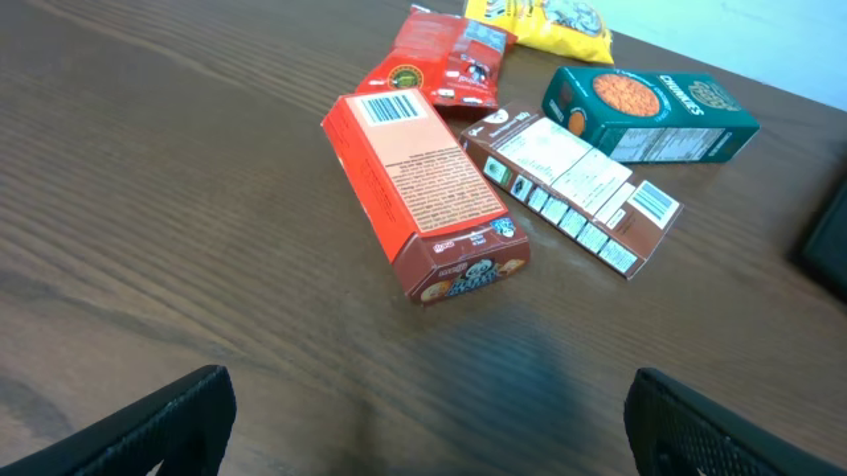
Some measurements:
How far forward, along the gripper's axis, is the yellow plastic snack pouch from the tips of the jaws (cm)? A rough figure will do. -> 41 centimeters
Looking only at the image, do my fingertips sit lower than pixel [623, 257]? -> Yes
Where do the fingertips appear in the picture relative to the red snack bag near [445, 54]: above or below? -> Below
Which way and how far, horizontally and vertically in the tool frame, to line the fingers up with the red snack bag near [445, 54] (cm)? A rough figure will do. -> 2 centimeters right; 5 centimeters up
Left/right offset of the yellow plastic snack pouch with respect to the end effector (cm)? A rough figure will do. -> 13 centimeters right
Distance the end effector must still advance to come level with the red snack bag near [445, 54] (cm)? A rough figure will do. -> 32 centimeters
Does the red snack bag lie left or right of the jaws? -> Right
